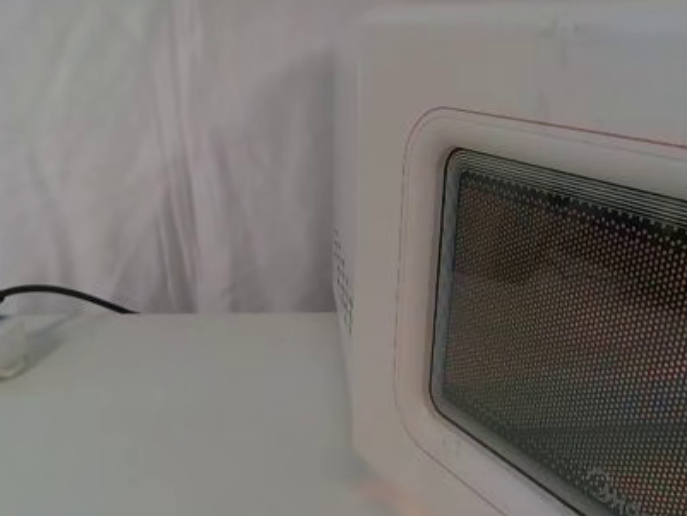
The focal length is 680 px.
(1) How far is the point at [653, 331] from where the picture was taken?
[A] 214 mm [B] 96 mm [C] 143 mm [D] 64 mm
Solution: [A]
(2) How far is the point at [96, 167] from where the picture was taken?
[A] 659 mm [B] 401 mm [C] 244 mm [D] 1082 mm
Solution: [A]
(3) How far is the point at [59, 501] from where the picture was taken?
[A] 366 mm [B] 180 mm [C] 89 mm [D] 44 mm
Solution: [A]
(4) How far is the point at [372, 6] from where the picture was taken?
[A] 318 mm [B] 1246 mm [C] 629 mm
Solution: [C]
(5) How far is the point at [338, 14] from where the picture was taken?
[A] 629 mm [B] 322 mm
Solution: [A]
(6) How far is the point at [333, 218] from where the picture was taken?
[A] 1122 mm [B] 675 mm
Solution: [B]
